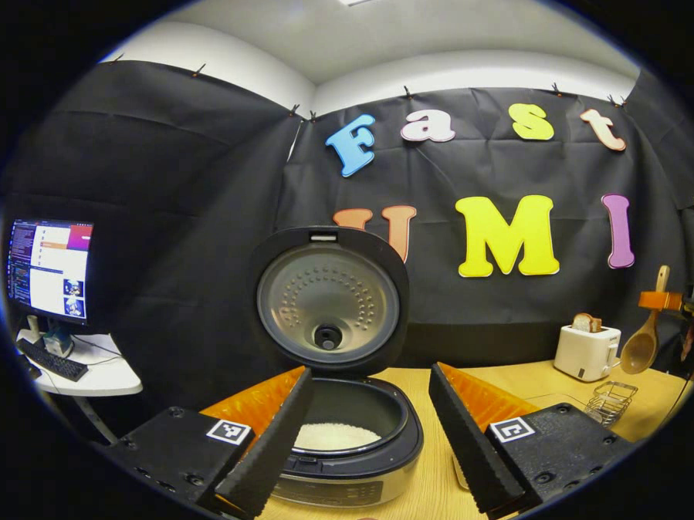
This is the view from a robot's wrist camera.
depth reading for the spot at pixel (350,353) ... 34.5 cm
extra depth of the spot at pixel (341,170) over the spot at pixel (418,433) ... 84.4 cm
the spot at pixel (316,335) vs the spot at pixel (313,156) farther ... the spot at pixel (313,156)
